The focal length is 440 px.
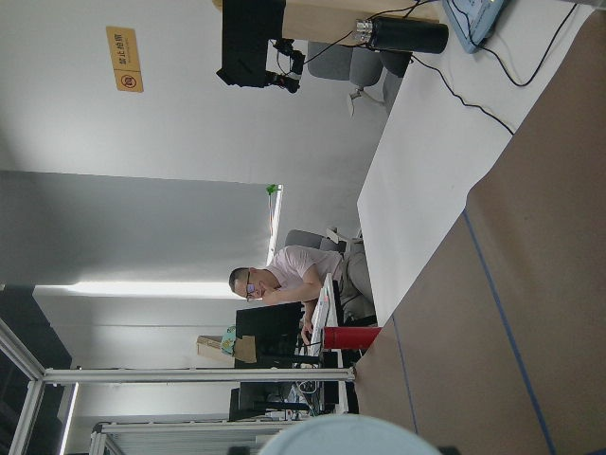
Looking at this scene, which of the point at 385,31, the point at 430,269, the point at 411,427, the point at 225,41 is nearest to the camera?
the point at 430,269

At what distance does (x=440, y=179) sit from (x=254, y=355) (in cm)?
146.6

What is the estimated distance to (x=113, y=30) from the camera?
2.394 m

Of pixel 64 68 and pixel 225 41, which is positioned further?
pixel 64 68

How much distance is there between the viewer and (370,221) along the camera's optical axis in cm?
159.6

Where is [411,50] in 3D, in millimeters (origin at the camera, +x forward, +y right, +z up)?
(1085, 266, 435)

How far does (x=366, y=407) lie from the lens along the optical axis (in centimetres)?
124.3

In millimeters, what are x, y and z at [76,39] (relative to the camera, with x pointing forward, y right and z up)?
(2409, -1258, 1030)

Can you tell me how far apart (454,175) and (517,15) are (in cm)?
34.5

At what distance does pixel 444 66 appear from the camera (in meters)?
1.070

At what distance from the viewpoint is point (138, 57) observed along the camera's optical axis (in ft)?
8.266

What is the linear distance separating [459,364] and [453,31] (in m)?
0.761

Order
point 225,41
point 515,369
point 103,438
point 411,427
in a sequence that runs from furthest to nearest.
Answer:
point 103,438
point 225,41
point 411,427
point 515,369

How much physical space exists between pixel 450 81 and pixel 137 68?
2110 millimetres

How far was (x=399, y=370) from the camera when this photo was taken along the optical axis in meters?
1.015

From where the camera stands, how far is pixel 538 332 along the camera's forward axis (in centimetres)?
56.3

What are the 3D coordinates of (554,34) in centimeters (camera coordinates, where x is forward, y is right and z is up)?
(70.0, 40.2, 30.7)

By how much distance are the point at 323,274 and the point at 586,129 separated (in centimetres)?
215.4

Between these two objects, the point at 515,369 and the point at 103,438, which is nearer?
the point at 515,369

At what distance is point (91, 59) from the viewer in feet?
8.222

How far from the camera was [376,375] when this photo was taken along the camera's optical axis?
1170mm

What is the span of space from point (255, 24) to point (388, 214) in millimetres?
695

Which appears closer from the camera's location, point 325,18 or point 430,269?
point 430,269
